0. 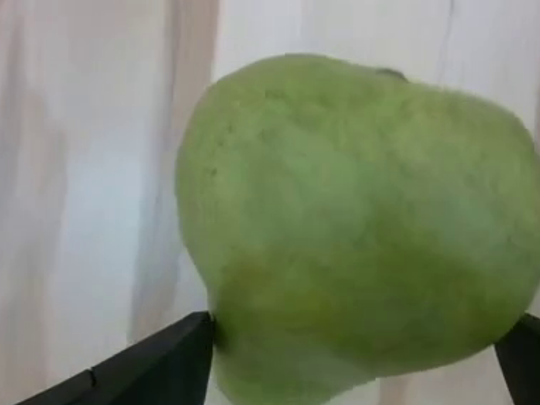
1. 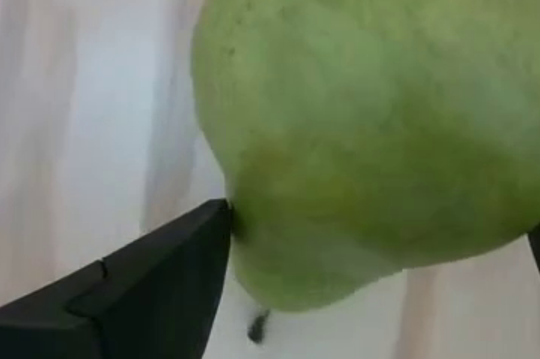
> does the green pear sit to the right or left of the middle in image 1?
Right
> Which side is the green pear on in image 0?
Right
